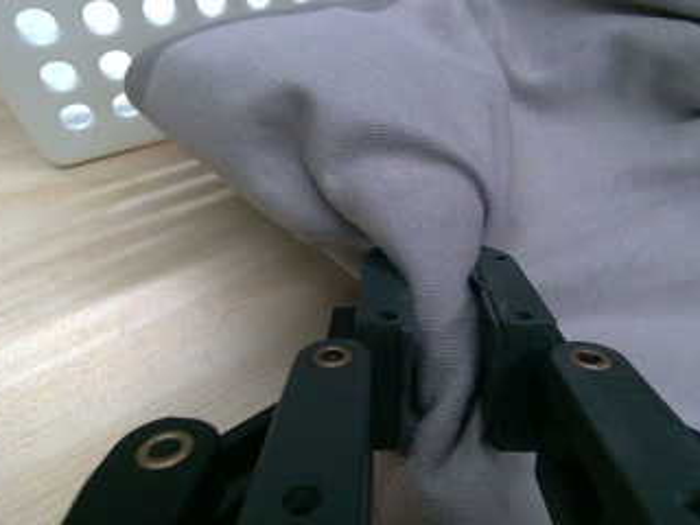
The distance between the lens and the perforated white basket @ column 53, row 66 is 13.8 cm.
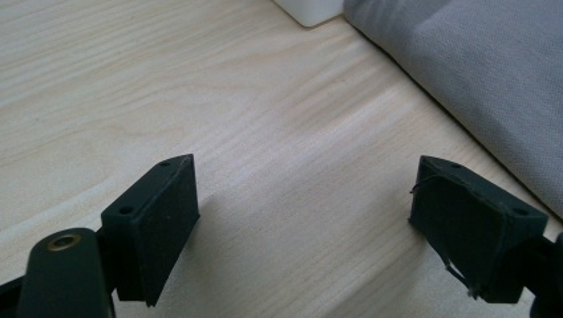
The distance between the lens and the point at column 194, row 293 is 9.3 cm.
